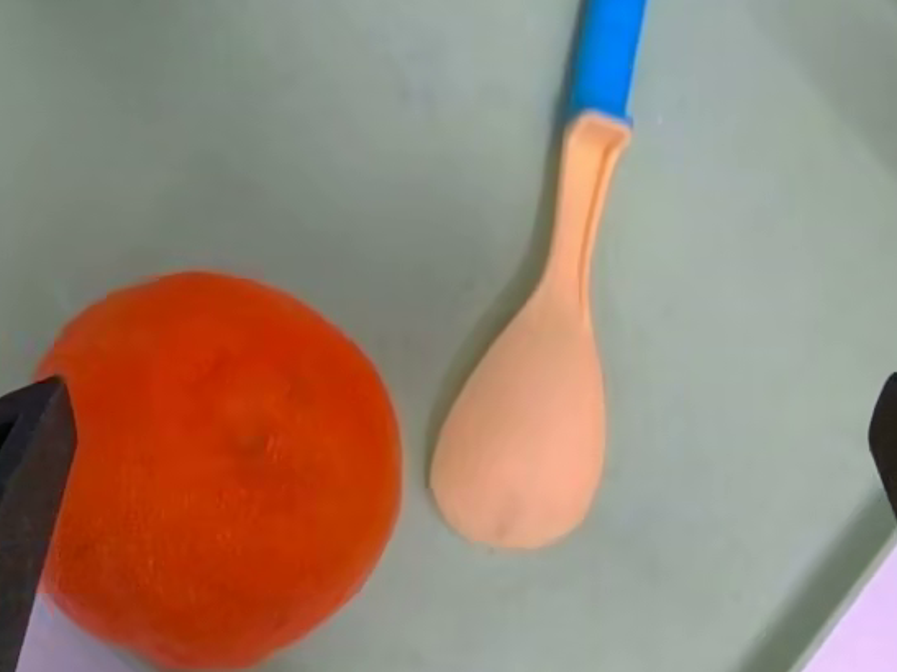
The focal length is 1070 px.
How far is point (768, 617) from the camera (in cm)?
26.9
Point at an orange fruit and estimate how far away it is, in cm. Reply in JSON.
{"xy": [227, 520], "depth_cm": 16.8}
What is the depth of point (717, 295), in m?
0.27
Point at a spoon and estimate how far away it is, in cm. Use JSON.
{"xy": [525, 430], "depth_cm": 24.7}
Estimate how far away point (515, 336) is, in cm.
24.8
